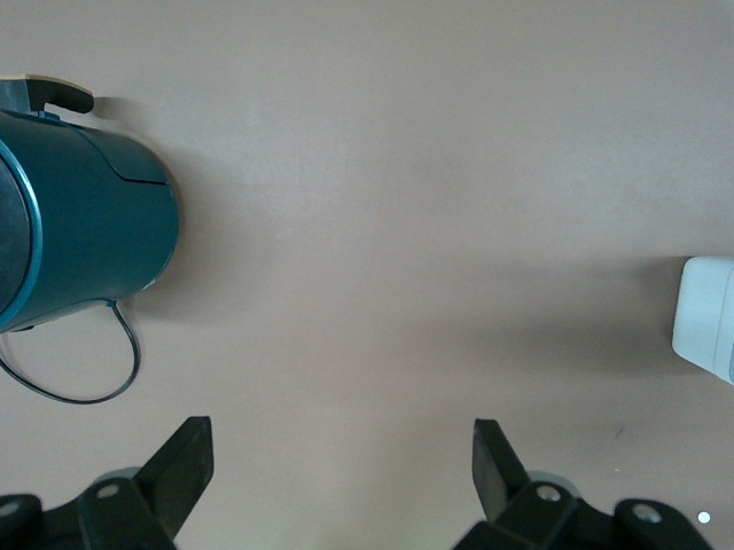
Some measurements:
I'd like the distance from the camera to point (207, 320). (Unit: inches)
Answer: 25.0 in
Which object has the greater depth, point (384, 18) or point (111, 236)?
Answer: Point (384, 18)
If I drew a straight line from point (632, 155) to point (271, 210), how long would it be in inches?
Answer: 19.3 in
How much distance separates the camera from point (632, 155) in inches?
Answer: 23.1 in
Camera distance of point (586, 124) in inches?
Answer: 22.9 in
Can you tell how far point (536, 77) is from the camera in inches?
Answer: 22.6 in
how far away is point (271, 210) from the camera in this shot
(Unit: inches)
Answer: 24.0 in
